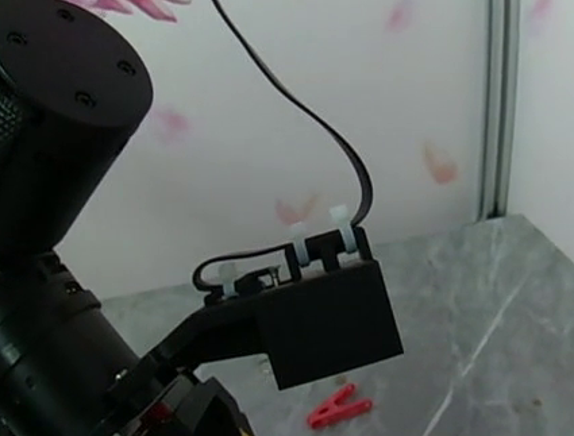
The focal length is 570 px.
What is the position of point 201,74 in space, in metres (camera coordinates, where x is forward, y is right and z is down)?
(0.618, -0.097, -0.158)

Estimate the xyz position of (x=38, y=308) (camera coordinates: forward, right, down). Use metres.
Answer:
(0.174, -0.083, 0.029)

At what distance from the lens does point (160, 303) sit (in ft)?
2.017

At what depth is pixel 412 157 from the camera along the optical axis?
0.707 m

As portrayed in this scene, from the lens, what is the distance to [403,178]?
28.25 inches

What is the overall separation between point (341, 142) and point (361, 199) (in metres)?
0.087

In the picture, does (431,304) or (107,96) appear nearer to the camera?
(107,96)

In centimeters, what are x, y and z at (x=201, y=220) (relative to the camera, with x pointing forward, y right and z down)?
(69.3, -10.4, 0.3)

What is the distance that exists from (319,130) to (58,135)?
556mm

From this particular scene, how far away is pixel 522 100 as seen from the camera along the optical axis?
65.4 centimetres

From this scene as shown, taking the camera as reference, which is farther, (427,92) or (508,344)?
(427,92)

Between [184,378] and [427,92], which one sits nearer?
[184,378]

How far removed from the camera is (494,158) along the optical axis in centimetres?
70.3

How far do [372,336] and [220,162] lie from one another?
51.9 cm

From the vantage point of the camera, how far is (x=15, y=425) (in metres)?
0.165

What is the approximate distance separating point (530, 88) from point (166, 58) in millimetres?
427

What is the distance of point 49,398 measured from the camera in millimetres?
163

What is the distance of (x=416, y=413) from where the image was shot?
1.458 feet

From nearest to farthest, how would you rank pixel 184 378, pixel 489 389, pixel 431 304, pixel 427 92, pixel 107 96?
pixel 107 96 → pixel 184 378 → pixel 489 389 → pixel 431 304 → pixel 427 92

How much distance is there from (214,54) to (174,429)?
20.16 inches

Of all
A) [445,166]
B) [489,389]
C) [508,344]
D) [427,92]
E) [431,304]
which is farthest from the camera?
[445,166]

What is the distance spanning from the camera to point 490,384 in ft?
1.513

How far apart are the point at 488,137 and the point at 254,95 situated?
0.302 m
